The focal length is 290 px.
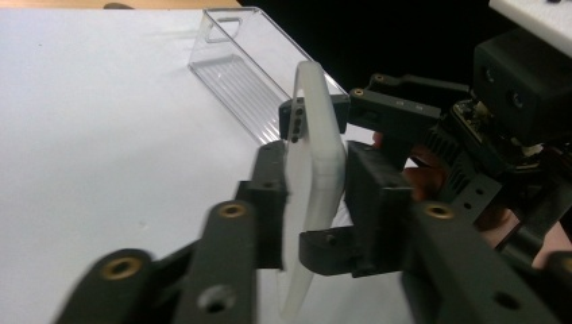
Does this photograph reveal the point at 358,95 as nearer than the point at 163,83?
Yes

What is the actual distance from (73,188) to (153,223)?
0.062 m

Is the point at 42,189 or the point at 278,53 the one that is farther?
the point at 278,53

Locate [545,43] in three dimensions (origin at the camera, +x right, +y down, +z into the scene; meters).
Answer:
(0.108, -0.049, 0.122)

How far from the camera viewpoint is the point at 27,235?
184 millimetres

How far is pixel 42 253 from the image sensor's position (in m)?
0.183

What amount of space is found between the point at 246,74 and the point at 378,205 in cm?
36.1

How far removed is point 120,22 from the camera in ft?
1.118

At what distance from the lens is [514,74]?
4.85 inches

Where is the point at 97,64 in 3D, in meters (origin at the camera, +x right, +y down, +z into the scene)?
(-0.188, -0.098, 0.290)

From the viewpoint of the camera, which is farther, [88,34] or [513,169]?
[88,34]

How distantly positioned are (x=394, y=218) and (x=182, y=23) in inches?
16.52

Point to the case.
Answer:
(313, 155)

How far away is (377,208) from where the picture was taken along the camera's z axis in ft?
0.238

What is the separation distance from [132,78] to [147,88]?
0.017 metres

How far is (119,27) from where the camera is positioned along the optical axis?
335 mm

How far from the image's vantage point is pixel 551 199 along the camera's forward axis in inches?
4.82

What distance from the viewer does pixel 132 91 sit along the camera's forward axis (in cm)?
29.2
